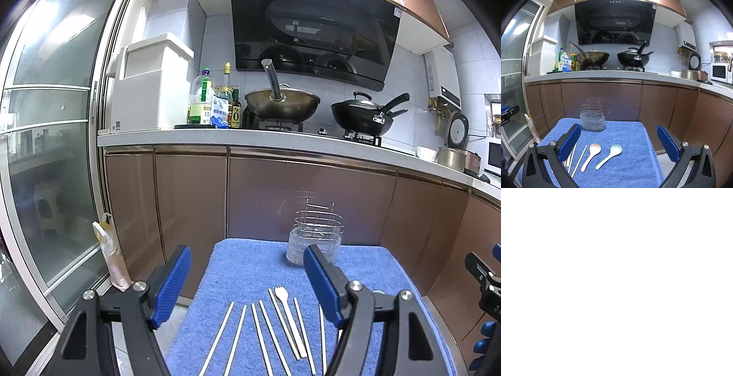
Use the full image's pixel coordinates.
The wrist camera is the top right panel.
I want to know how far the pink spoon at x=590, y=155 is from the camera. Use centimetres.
About 29.9 cm.
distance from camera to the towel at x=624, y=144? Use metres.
0.389 m.
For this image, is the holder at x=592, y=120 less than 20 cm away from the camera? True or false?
False.
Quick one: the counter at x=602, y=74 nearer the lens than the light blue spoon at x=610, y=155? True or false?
False.
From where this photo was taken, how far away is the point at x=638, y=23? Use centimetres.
Looks like 66.2 cm.
